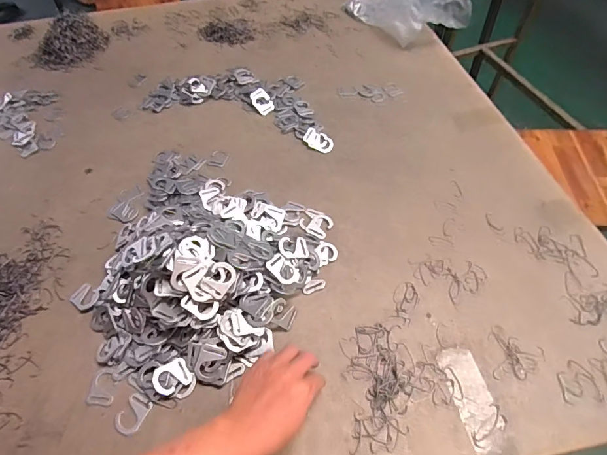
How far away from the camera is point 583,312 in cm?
54.9

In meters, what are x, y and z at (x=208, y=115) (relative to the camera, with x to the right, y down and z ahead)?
(-0.199, -0.233, 0.793)

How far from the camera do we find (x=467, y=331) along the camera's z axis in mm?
530

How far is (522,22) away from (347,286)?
1.716m

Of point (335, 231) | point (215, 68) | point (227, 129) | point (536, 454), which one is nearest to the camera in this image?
point (536, 454)

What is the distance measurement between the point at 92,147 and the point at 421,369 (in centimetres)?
70.7

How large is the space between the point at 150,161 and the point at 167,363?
0.390 m

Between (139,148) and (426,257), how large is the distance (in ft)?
1.858

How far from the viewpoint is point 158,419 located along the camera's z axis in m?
0.466

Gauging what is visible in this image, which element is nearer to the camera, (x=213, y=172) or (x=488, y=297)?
(x=488, y=297)

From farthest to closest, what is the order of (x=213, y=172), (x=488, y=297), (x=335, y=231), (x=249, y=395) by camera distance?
(x=213, y=172) → (x=335, y=231) → (x=488, y=297) → (x=249, y=395)

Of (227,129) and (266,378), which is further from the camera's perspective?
(227,129)

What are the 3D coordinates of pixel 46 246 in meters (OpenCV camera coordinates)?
(-0.421, 0.030, 0.611)

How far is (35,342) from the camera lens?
1.702 ft

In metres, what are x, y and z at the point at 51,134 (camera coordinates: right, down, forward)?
(-0.513, -0.188, 0.761)

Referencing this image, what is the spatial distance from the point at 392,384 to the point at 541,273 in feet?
0.944

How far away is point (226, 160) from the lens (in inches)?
28.40

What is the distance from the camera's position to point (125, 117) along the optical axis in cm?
79.5

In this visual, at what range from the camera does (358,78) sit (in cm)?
86.2

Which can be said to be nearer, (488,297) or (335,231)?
(488,297)

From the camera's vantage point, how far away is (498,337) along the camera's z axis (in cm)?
52.5

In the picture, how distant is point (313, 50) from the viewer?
932 millimetres

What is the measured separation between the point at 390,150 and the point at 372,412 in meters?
0.451
